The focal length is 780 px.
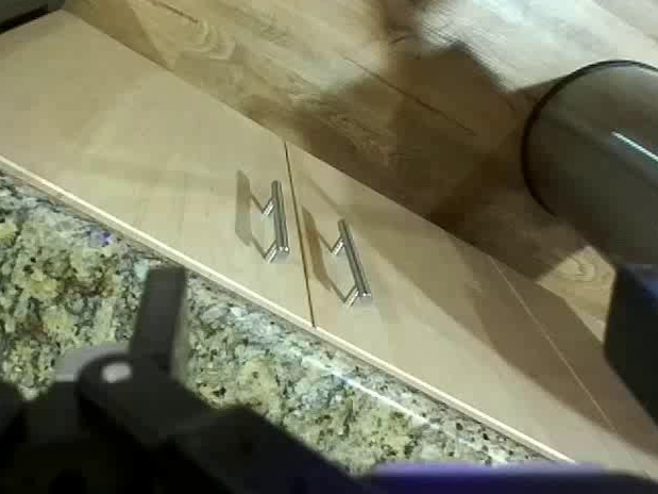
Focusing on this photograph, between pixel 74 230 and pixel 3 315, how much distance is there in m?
0.08

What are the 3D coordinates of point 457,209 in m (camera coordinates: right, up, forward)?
(0.238, 0.072, 1.488)

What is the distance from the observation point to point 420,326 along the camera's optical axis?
0.77 m

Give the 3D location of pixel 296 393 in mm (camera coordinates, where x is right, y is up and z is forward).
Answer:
(-25, -109, 586)

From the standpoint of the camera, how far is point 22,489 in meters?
0.11

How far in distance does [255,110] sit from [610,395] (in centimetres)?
74.0

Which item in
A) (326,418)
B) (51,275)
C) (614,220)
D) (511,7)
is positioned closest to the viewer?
(51,275)

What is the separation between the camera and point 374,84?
1.39 m

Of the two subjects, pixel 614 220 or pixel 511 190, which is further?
pixel 511 190

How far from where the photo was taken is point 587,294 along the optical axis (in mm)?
1591

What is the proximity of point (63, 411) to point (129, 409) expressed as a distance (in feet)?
0.04

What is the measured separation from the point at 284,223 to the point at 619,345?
66.9cm

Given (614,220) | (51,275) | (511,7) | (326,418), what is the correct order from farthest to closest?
1. (511,7)
2. (614,220)
3. (326,418)
4. (51,275)

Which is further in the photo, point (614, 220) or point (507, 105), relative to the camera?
point (507, 105)

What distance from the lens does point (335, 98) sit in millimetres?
1383

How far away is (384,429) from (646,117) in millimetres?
743

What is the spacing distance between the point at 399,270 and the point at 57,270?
493 millimetres

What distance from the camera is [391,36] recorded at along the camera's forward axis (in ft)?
4.46

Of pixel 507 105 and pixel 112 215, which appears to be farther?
pixel 507 105

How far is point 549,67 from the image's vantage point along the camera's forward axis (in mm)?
1415

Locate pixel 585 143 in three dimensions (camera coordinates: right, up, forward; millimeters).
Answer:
(385, 158, 1219)

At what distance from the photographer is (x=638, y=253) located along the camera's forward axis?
1032mm

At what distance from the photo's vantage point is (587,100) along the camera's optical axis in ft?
4.28
